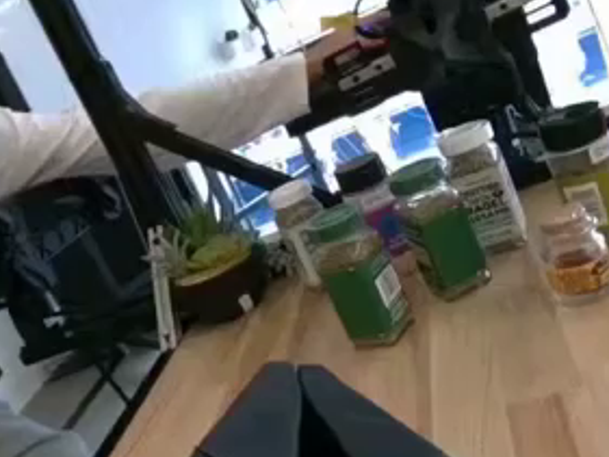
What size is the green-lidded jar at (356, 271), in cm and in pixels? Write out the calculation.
Actual size: about 11.2 cm
Opposite edges: (329, 209), (388, 344)
Size in the image = sqrt((388 - 329)^2 + (344 - 209)^2) = 147 px
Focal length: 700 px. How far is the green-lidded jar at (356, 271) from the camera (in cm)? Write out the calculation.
Depth = focal length * actual size / size in the image = 700 * 11.2 / 147 = 53.3 cm
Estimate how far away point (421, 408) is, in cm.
43.4
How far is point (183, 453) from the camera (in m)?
0.522
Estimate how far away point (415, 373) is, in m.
0.471
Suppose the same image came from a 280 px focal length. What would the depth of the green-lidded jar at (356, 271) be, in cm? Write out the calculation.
Depth = focal length * actual size / size in the image = 280 * 11.2 / 147 = 21.3 cm
